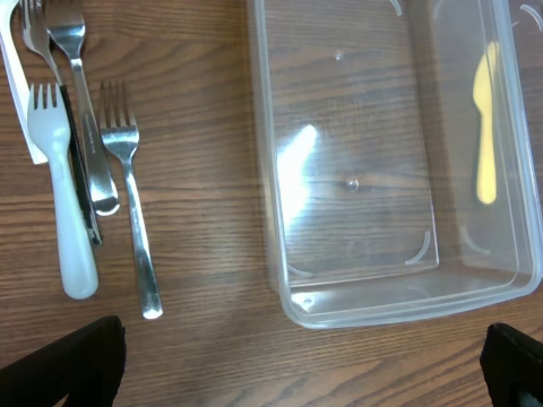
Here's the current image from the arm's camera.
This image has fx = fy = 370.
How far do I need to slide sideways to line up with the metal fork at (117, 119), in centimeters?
Left 14.2cm

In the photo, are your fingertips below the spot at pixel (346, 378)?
No

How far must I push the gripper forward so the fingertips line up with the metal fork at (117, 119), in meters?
0.207m

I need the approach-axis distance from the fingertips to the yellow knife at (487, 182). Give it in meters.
0.204m

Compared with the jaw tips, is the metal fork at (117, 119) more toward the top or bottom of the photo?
Top

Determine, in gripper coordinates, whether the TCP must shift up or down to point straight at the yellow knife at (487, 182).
Down

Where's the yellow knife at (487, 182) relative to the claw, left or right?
Right

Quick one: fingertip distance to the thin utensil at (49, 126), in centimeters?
25.9cm

